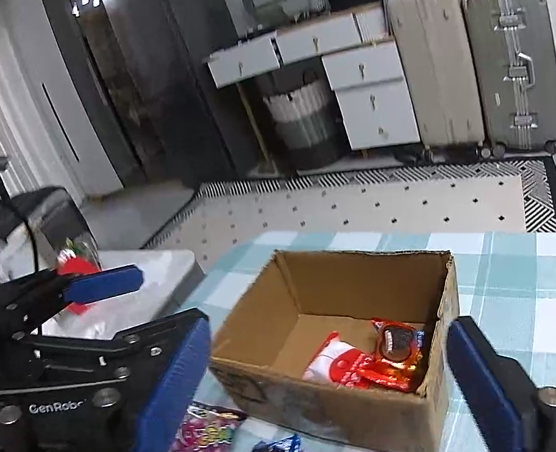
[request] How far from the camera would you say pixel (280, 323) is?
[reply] The depth is 16.5 inches.
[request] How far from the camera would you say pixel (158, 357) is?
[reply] The depth is 3.7 inches.
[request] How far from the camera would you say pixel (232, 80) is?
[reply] The depth is 78.5 inches.
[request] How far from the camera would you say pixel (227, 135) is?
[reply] The depth is 90.2 inches.
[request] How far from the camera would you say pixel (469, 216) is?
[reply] The depth is 50.3 inches.
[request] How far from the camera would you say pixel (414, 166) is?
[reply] The depth is 67.5 inches.
